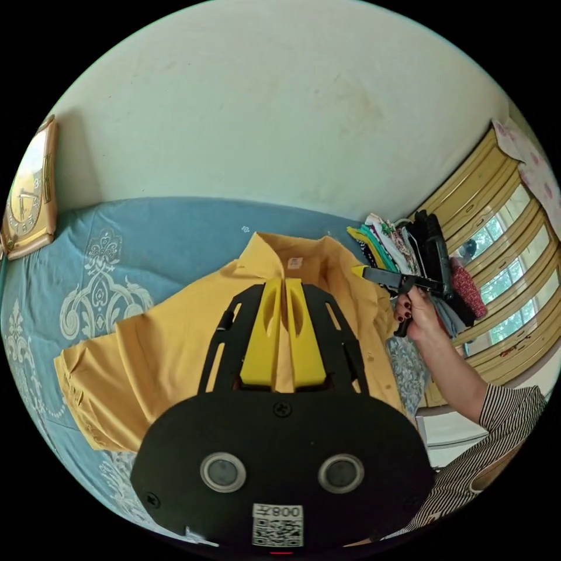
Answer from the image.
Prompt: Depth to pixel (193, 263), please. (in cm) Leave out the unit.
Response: 35.5

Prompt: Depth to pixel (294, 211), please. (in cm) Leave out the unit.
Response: 64.7

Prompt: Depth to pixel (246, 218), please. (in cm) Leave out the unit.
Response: 49.9

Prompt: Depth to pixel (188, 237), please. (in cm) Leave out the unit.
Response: 37.6

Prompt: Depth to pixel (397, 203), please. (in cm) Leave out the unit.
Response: 90.7

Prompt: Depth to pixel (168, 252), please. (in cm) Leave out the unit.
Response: 33.4

